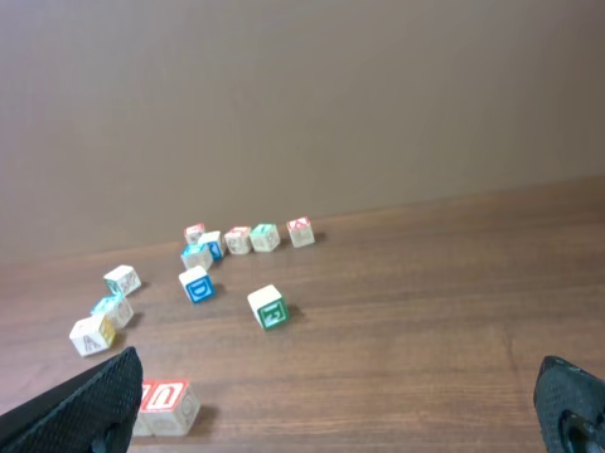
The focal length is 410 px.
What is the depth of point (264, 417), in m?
0.322
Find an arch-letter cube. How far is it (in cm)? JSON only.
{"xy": [92, 334], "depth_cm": 43.8}
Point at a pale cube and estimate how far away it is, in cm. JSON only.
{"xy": [122, 281], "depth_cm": 54.9}
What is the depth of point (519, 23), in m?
0.504
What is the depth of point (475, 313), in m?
0.379
